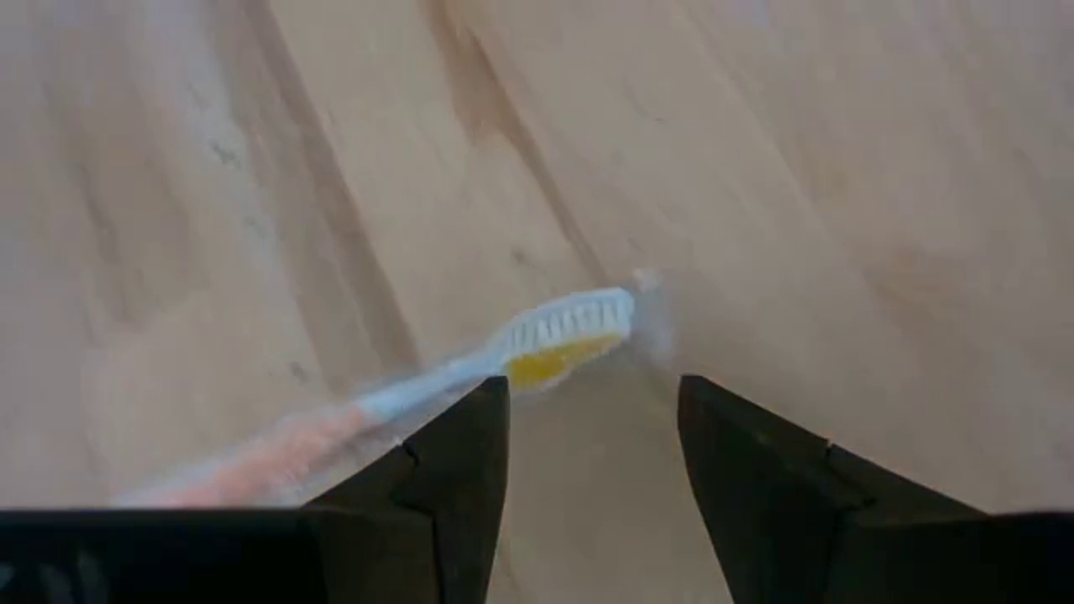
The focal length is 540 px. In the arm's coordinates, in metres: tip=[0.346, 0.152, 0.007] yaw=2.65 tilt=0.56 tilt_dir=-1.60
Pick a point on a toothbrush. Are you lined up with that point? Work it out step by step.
Toothbrush: pixel (573, 329)
Going straight down, the gripper lands at: (602, 394)
Gap right in the picture ≈ -0.005 m
Gap up in the picture ≈ 0.014 m
Picture right, in the arm's axes = (cos(yaw), sin(yaw)) = (cos(2.65), sin(2.65)) = (-0.882, 0.472)
Picture up, in the arm's axes = (-sin(yaw), cos(yaw)) = (-0.472, -0.882)
Move = gap right × picture right + gap up × picture up = -0.005 × (-0.882, 0.472) + 0.014 × (-0.472, -0.882) = (-0.002, -0.015) m
Goal = tip + move = (0.346, 0.152) + (-0.002, -0.015) = (0.344, 0.137) m
Distance to move = √((-0.002)² + (-0.015)²) = 0.015 m
Lined up (within 0.02 m)? 0.015 < 0.02, so yes
